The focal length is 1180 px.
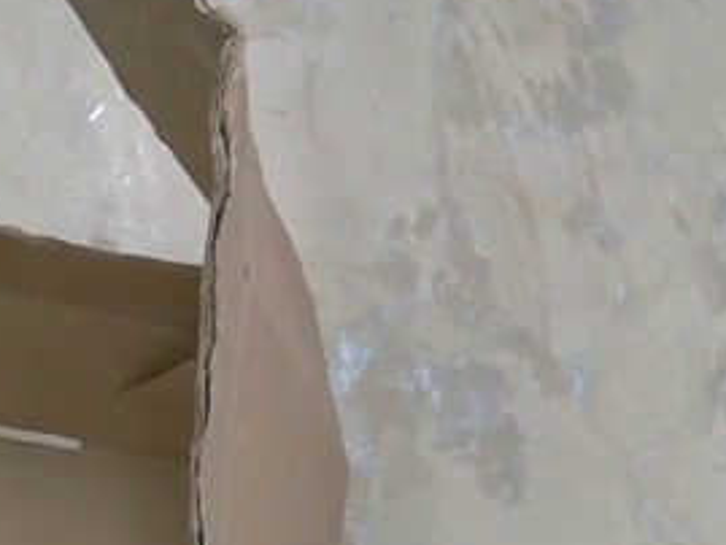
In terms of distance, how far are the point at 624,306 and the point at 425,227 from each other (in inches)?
3.85

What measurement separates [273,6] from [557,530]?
24.7cm

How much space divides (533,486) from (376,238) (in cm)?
12.1

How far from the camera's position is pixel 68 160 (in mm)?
451

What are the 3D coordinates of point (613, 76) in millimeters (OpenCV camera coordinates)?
(110, -86, 563)

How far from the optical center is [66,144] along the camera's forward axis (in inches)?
17.83

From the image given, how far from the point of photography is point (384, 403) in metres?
0.472

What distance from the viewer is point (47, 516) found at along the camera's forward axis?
39.6 centimetres

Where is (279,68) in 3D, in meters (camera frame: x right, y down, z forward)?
(-0.036, -0.083, 0.498)

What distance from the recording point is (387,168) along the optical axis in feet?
1.653

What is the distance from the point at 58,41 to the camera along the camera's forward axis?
0.464 meters

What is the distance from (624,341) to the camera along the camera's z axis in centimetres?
52.4

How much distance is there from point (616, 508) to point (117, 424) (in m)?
0.221

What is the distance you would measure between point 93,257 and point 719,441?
0.327 m

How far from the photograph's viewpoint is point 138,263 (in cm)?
30.3

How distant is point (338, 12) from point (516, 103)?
0.088 m

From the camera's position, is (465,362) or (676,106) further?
(676,106)

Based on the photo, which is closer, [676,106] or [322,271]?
[322,271]

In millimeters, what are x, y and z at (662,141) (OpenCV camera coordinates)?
(133, -57, 563)

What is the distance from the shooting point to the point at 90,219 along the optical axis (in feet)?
1.469
